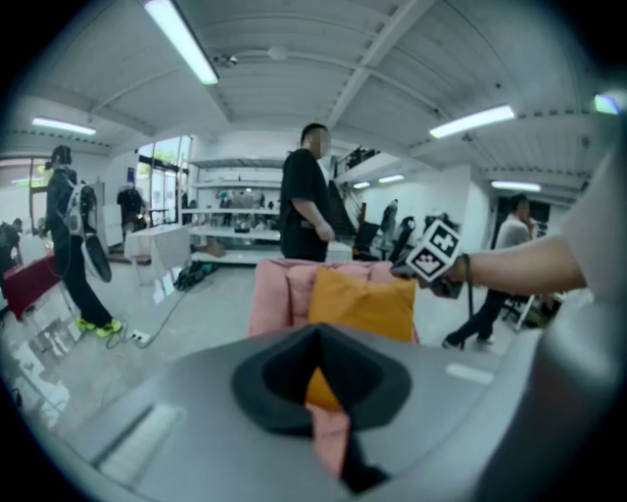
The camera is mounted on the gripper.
**What's the z-distance of pixel (340, 228) from the camera?
A) 7.92 meters B) 4.77 meters**
B) 4.77 meters

**So how far away from us is pixel (302, 267) in this picture?
A) 0.35 meters B) 0.19 meters C) 0.62 meters D) 0.11 meters**
C) 0.62 meters

**Estimate the camera's range to pixel (252, 265).
A) 3.68 meters B) 7.55 meters C) 5.27 meters D) 2.57 meters**
D) 2.57 meters

**Depth reading at pixel (297, 230)?
A) 1.79 meters B) 0.92 meters**
B) 0.92 meters

**How much distance separates the camera from pixel (400, 190)?
A) 5.99 meters B) 4.09 meters**
B) 4.09 meters

**What is the depth value of pixel (220, 167)?
A) 4.01 meters B) 2.19 meters**
B) 2.19 meters

**Can you measure pixel (400, 190) to pixel (302, 267)?
A) 4.83 meters B) 8.36 meters**
A) 4.83 meters

